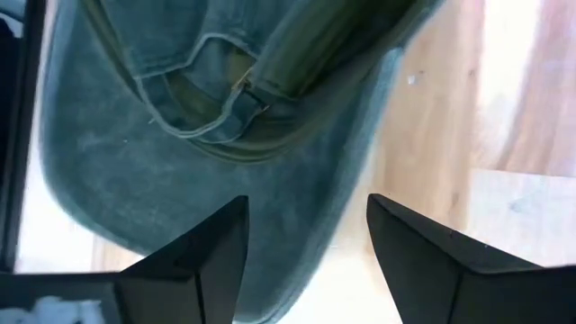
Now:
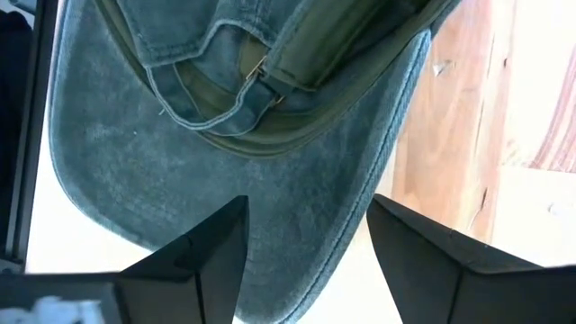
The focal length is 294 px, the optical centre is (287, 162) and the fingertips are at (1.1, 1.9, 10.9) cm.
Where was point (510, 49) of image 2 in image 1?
[476, 61]
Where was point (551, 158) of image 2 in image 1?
[514, 161]
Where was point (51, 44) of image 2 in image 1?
[39, 55]
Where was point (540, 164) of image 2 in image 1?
[505, 166]
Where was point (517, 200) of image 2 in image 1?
[485, 200]
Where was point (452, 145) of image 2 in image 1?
[427, 149]
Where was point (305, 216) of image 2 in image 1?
[290, 218]
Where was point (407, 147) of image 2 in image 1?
[386, 151]
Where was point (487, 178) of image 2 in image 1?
[458, 180]
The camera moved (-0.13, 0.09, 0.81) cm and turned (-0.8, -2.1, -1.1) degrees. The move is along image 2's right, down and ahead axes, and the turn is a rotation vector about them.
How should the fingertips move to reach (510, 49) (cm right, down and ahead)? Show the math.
Match in image 1: (476, 61)
Lens distortion: small
Without the rotation = (476, 61) rotated by (0.8, 2.1, 1.1) degrees = (495, 58)
Disparity in x = 495 - 510 = -15 px
Pixels from centre = 495 - 287 = 208 px
Depth = (focal length × move right - pixels from centre × move ahead) / disparity = (294 × (-0.13) - 208 × 0.81) / (-15) = (-38.22 - 168.48) / (-15) = -206.7 / (-15) = 13.8 cm
Right of the camera ≈ 10.7 cm
Down from the camera ≈ -5.4 cm
Offset = (right, down, depth) - fingertips = (10.7, -5.4, 13.8) - (1.1, 1.9, 10.9) = (9.6, -7.3, 2.9) cm
Is that point where the fingertips would close? no
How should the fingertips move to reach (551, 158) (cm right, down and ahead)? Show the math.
Match in image 1: (514, 161)
Lens distortion: small
Without the rotation = (514, 161) rotated by (0.8, 2.1, 1.1) degrees = (532, 161)
Disparity in x = 532 - 551 = -19 px
Pixels from centre = 532 - 287 = 245 px
Depth = (focal length × move right - pixels from centre × move ahead) / disparity = (294 × (-0.13) - 245 × 0.81) / (-19) = (-38.22 - 198.45) / (-19) = -236.67 / (-19) = 12.5 cm
Right of the camera ≈ 11.4 cm
Down from the camera ≈ -0.2 cm
Offset = (right, down, depth) - fingertips = (11.4, -0.2, 12.5) - (1.1, 1.9, 10.9) = (10.3, -2.1, 1.6) cm
Is that point where the fingertips would close? no
